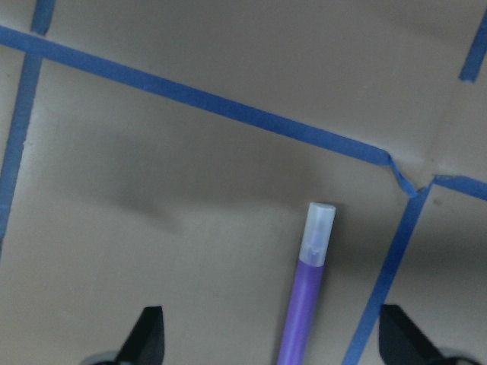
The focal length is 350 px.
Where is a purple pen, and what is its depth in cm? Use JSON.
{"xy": [320, 214], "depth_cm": 20.7}
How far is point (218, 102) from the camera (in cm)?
20.2
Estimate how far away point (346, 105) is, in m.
0.203
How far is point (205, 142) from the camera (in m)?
0.206
